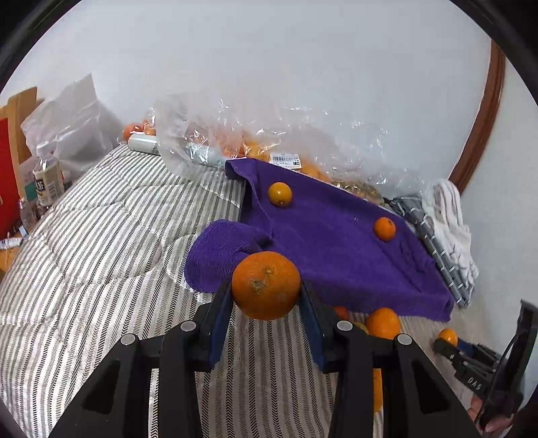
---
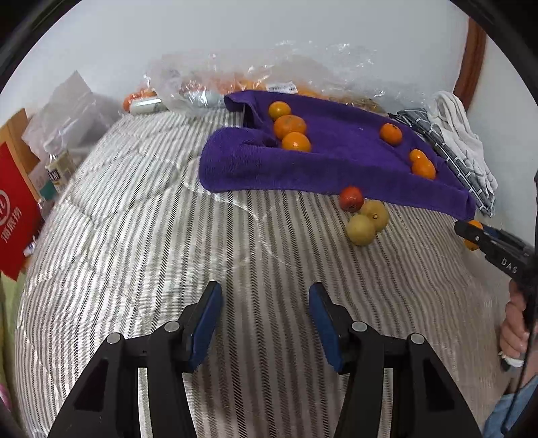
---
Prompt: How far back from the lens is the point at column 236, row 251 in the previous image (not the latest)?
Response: ~14.9cm

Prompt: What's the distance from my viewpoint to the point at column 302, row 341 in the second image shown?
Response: ~10.8cm

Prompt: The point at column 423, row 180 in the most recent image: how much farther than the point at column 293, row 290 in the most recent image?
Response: ~4.6cm

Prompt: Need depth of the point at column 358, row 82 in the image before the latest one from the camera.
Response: ~34.5cm

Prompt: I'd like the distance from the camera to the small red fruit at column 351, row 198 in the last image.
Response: ~16.6cm

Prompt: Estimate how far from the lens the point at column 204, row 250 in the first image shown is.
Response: ~14.7cm

